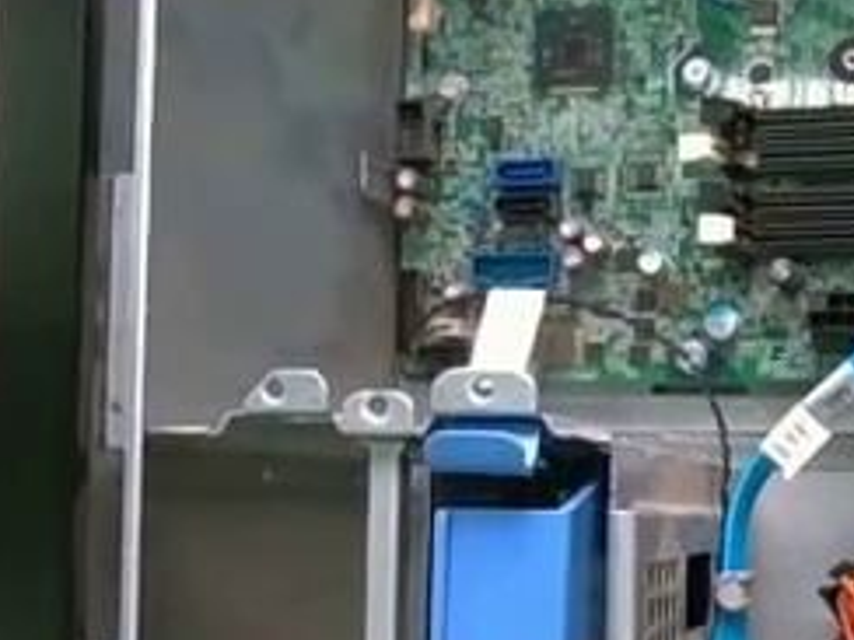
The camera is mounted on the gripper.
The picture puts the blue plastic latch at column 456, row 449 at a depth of 218 mm.
